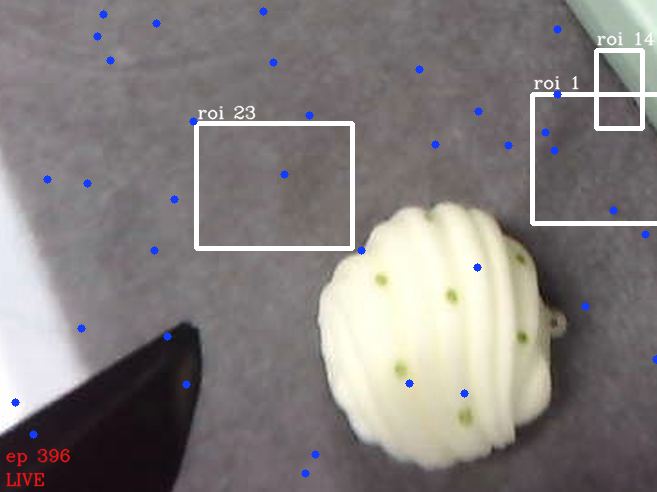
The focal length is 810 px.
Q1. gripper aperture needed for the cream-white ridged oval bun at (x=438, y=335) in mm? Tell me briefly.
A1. The cream-white ridged oval bun at (x=438, y=335) is roughly 49 mm across.

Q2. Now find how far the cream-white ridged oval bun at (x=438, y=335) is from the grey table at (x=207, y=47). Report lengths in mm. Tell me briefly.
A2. The grey table at (x=207, y=47) and the cream-white ridged oval bun at (x=438, y=335) are 114 mm apart.

